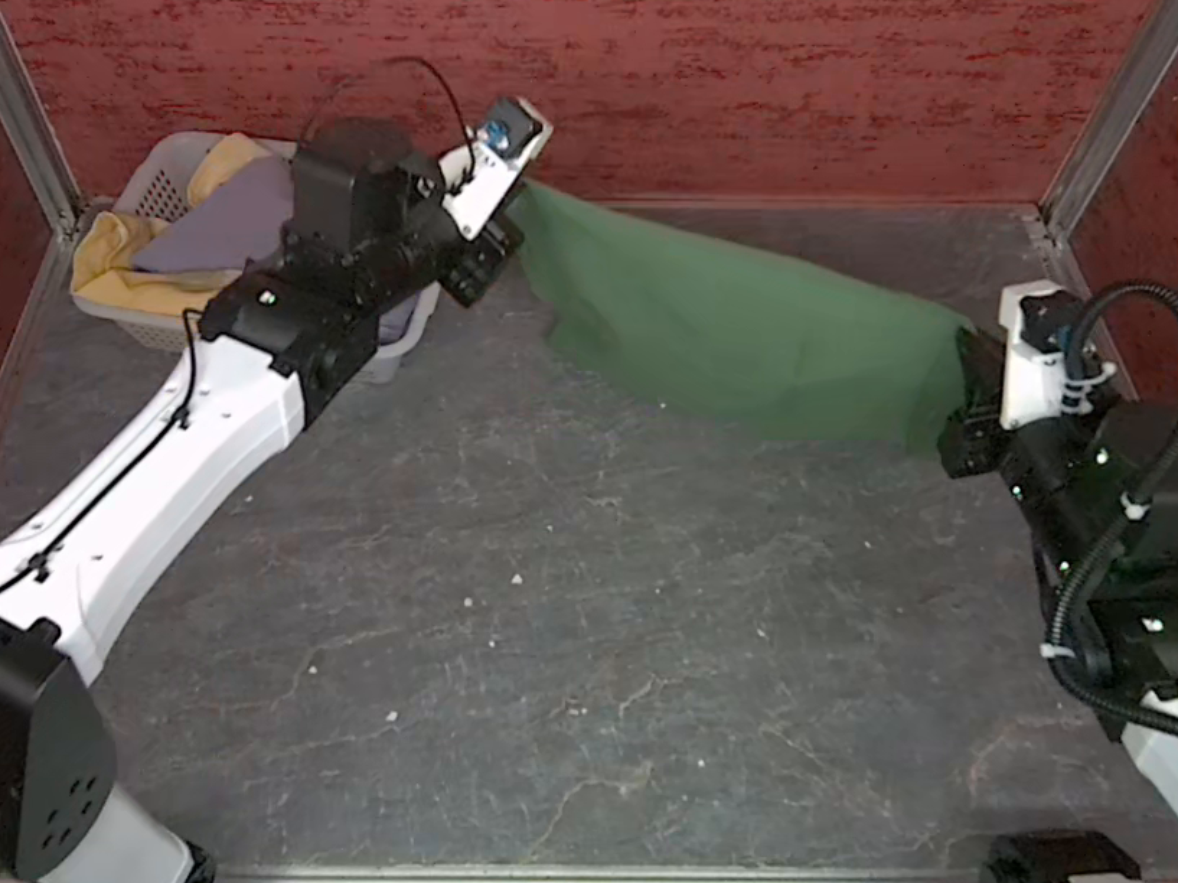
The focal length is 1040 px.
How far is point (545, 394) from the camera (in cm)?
108.8
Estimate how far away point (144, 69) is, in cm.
113.9
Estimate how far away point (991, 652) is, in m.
0.91
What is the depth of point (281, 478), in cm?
101.3
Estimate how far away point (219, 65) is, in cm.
111.8
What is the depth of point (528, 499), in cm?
99.7
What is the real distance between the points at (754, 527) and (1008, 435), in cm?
34.5
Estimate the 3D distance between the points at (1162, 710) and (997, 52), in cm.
78.2
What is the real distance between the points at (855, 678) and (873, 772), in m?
0.08
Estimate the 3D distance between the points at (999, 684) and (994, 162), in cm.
62.2
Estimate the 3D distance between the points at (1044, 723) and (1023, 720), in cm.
1.8
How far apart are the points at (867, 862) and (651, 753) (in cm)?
17.8
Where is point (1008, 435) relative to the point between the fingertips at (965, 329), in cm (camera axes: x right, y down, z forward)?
-1.0, 6.6, -8.9
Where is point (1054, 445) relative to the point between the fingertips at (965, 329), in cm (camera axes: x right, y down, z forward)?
1.0, 7.0, -10.7
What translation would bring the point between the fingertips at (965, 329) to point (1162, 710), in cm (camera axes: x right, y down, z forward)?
0.1, 18.8, -23.4
